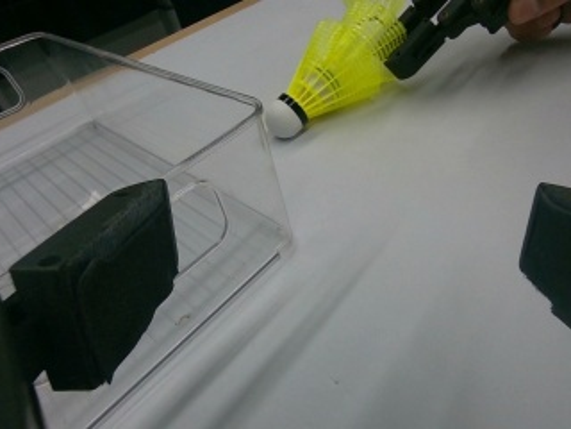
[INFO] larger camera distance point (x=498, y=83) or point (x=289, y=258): point (x=498, y=83)
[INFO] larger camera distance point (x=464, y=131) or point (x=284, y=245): point (x=464, y=131)
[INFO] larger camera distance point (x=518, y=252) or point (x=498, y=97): point (x=498, y=97)
